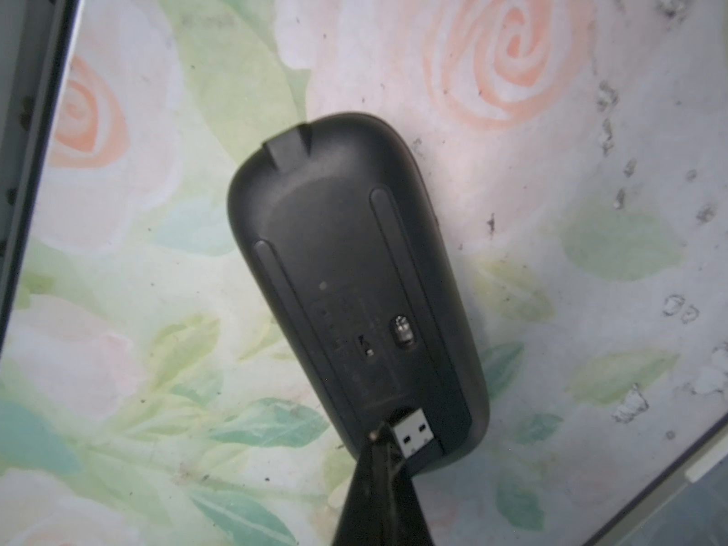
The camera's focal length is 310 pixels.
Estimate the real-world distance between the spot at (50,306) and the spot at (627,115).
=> ~20.9 cm
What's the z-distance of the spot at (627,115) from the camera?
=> ~9.7 cm
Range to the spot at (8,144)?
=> ~10.2 cm
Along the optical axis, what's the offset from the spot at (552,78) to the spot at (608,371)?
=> ~2.5 cm
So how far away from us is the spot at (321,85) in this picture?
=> ~9.6 cm
